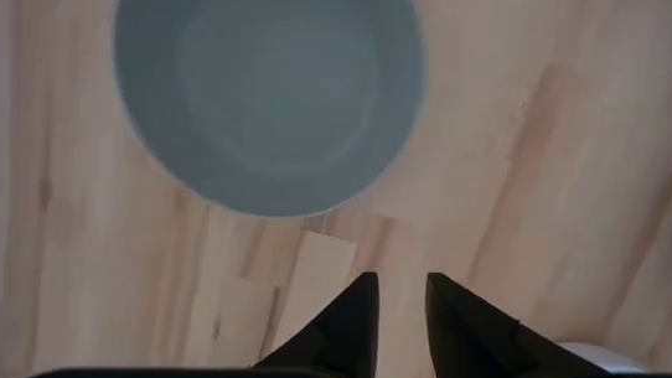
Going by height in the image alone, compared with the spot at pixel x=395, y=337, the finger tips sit higher.
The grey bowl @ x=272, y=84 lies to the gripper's left.
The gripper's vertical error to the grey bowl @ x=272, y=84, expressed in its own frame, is 5.3 cm up.
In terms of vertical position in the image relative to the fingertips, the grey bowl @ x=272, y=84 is further up.
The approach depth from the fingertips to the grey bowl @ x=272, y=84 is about 19.3 cm.
